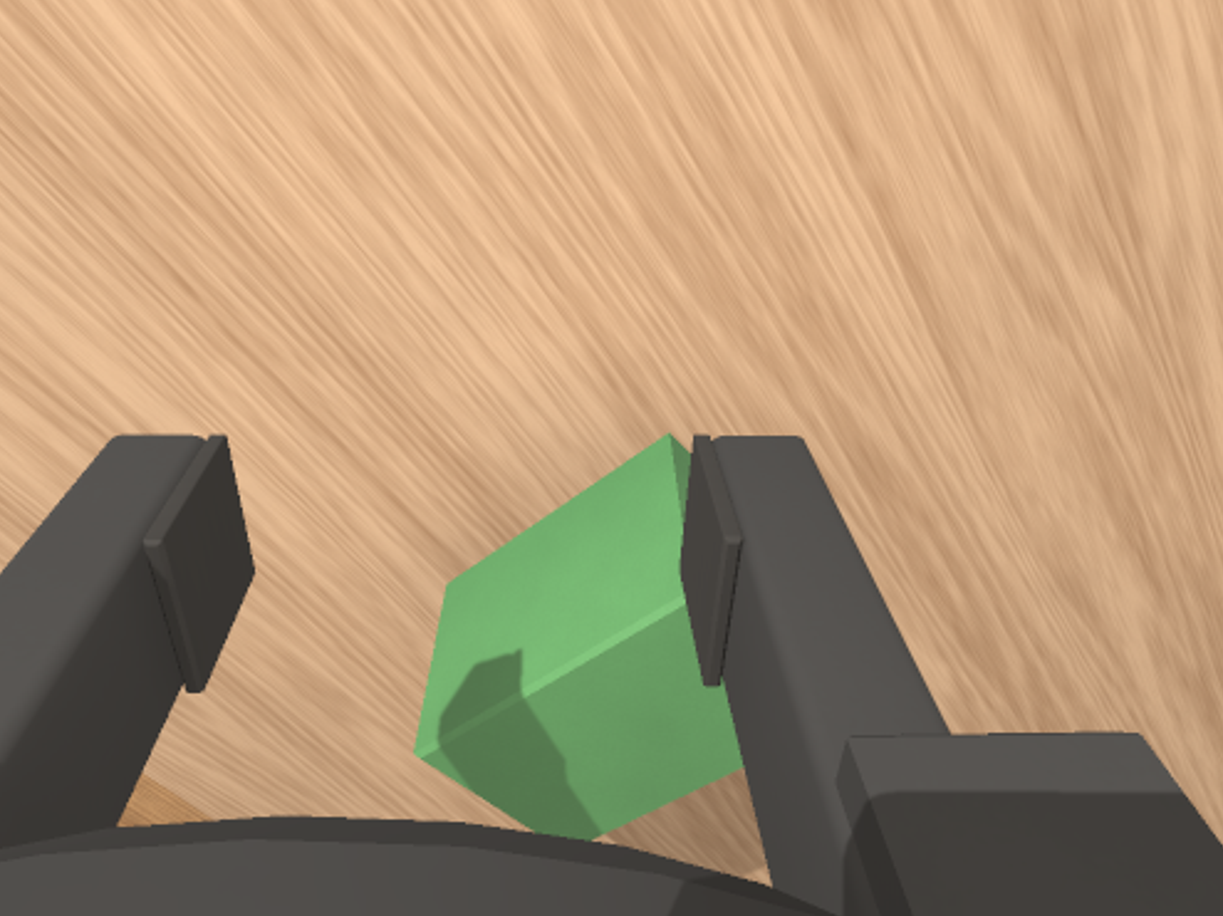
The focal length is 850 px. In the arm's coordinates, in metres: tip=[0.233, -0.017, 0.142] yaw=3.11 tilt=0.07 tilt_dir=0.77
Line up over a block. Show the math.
Block: at (580, 664)
Spot straight below the gripper: (512, 264)
Error right in the image ≈ 0.017 m
Error up in the image ≈ -0.063 m
Image right, in the arm's axes = (cos(yaw), sin(yaw)) = (cos(3.11), sin(3.11)) = (-1.000, 0.032)
Image up, in the arm's axes = (-sin(yaw), cos(yaw)) = (-0.032, -1.000)
Move = error right × image right + error up × image up = 0.017 × (-1.000, 0.032) + (-0.063) × (-0.032, -1.000) = (-0.015, 0.064) m
New position = tip + move = (0.233, -0.017) + (-0.015, 0.064) = (0.218, 0.047) m
Length of the move = √((-0.015)² + 0.064²) = 0.066 m
Lined up before the move (within 0.02 m)? 0.066 ≥ 0.02, so no
